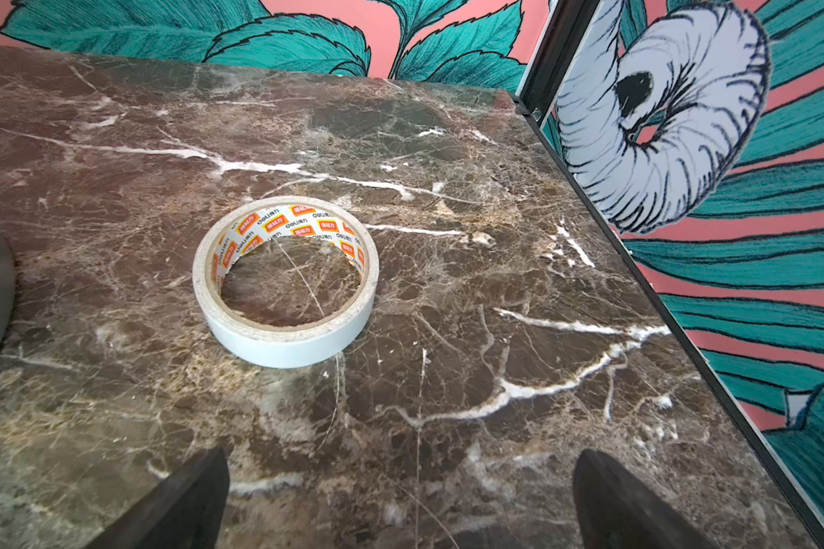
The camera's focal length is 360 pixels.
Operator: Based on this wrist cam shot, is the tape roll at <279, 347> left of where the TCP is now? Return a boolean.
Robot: true
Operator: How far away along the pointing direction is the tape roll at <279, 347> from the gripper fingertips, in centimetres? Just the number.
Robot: 6.5
